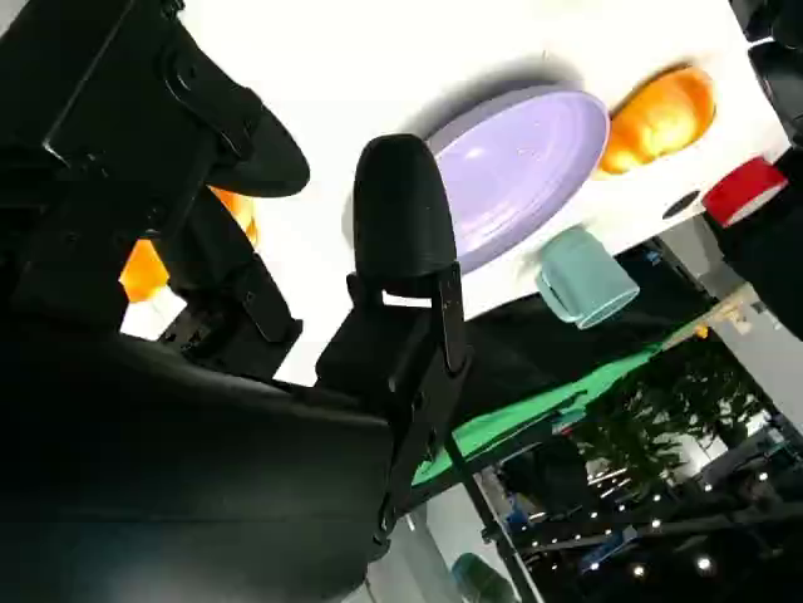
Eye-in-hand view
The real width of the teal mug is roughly 116 mm.
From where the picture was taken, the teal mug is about 529 mm away.
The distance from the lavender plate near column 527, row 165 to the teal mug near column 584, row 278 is 199 mm.
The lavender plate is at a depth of 376 mm.
